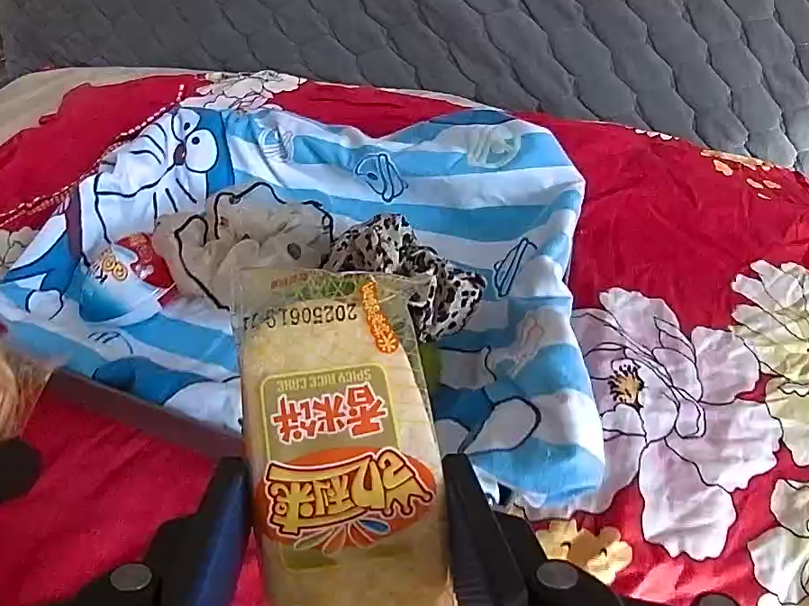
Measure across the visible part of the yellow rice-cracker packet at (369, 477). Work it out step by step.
True size ≈ 3.8 cm
Edges: (252, 478), (442, 477)
Size in pixels = √((442 − 252)² + (478 − 477)²) = 190 px
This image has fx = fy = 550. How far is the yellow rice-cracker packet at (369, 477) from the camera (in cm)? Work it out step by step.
Depth = focal length × true size ÷ size in pixels = 550 × 3.8 ÷ 190 = 11.0 cm
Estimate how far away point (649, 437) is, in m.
0.229
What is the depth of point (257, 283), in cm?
13.2
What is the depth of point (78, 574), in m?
0.212
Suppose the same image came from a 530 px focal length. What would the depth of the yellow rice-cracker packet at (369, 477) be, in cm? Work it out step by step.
Depth = focal length × true size ÷ size in pixels = 530 × 3.8 ÷ 190 = 10.6 cm
